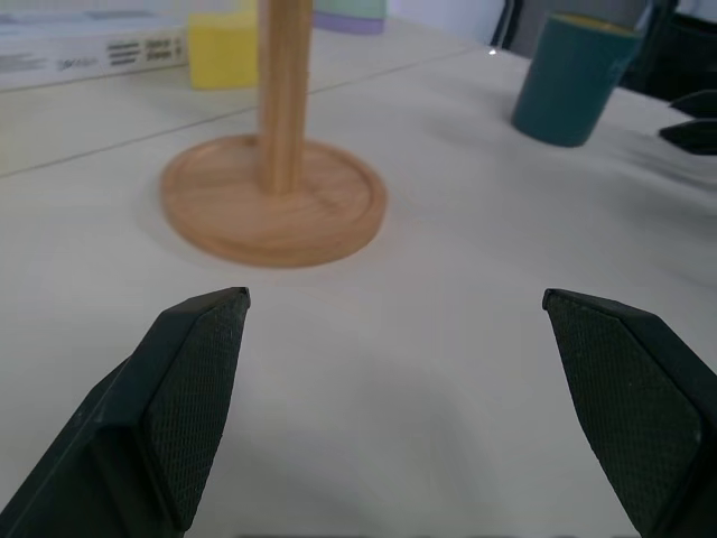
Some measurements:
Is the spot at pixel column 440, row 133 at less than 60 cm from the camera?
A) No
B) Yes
B
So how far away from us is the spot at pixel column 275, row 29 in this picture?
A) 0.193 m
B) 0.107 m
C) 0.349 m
A
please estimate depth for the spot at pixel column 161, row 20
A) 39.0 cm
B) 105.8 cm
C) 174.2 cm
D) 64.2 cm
A
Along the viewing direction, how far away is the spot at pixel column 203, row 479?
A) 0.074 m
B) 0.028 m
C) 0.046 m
A
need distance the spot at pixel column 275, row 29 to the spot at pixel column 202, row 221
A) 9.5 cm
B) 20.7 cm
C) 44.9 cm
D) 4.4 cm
A
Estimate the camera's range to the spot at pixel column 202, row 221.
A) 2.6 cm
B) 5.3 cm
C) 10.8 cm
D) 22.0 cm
D
